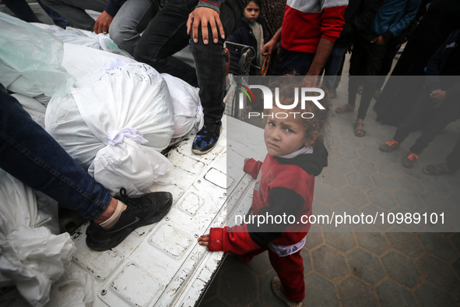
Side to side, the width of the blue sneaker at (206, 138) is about 10.5 cm.
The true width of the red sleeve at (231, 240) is 8.7 cm.
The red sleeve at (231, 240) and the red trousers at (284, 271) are 25.2 cm apart.
